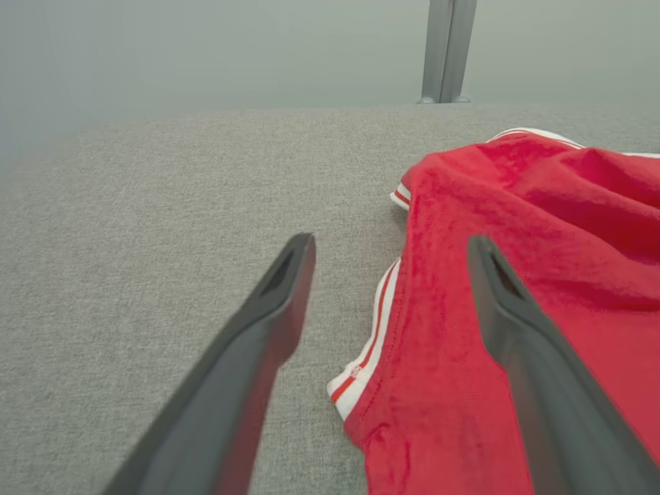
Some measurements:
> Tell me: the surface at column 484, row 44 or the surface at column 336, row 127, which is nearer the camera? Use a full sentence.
The nearer to the camera, of the surface at column 484, row 44 and the surface at column 336, row 127, is the surface at column 336, row 127.
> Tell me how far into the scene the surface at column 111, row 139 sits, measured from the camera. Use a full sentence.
From where the picture was taken, the surface at column 111, row 139 is about 375mm away.
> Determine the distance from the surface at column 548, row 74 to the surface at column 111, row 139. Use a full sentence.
In the real scene, the surface at column 548, row 74 and the surface at column 111, row 139 are separated by 706mm, point to point.
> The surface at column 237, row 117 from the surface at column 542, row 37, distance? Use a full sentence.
Taking depth into account, the surface at column 237, row 117 and the surface at column 542, row 37 are 563mm apart.
